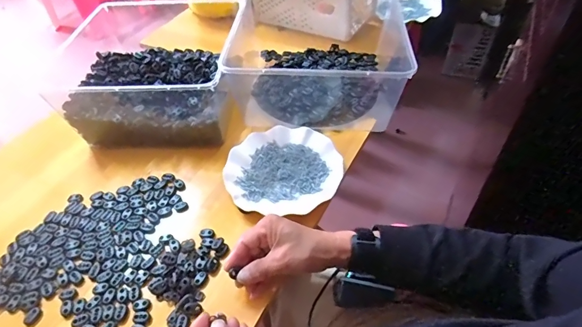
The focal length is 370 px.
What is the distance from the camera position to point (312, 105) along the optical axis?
69.5 cm

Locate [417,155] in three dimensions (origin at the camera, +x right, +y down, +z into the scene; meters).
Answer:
(0.443, -0.029, 1.299)

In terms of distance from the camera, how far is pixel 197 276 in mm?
488

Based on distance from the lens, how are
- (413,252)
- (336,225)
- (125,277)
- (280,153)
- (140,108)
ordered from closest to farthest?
(413,252)
(125,277)
(280,153)
(140,108)
(336,225)

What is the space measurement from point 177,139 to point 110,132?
0.11 metres

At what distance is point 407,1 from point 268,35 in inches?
16.16

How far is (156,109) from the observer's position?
2.219 feet

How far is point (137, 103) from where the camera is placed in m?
0.70

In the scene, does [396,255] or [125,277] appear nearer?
[396,255]

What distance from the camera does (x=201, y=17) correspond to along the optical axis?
3.244ft

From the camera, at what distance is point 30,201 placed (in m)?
0.60

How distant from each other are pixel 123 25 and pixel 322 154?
86.09 inches

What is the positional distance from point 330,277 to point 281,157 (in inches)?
8.20

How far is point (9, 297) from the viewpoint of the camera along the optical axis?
0.48m

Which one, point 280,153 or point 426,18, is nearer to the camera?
point 280,153

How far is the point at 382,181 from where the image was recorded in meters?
1.21

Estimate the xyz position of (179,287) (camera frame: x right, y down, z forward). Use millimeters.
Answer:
(-143, 160, 475)

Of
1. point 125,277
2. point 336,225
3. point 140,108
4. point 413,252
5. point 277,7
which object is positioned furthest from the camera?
point 336,225

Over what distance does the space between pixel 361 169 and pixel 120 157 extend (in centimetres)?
76.9

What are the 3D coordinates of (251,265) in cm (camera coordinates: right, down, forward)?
(-4.8, 12.3, 44.6)

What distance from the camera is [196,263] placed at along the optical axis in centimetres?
50.1

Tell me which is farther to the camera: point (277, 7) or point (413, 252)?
point (277, 7)

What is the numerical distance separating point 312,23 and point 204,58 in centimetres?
31.6
